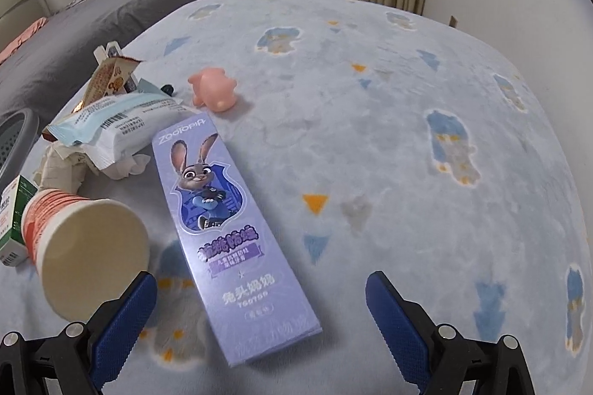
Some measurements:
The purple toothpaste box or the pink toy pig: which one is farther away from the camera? For the purple toothpaste box versus the pink toy pig, the deeper object is the pink toy pig.
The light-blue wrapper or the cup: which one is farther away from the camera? For the light-blue wrapper versus the cup, the deeper object is the light-blue wrapper.
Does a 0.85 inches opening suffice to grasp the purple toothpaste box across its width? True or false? false
